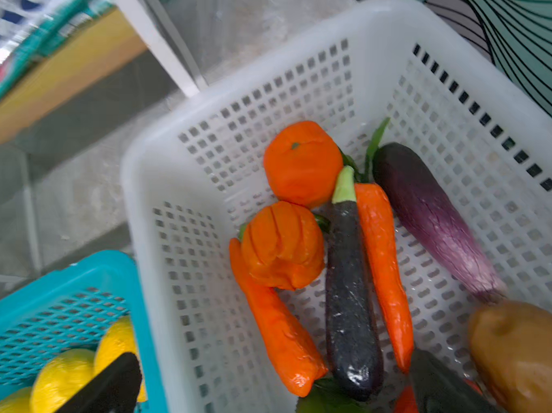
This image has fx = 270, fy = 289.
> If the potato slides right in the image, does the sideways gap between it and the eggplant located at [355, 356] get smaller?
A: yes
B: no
B
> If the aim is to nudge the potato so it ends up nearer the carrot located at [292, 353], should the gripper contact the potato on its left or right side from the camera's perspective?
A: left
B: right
B
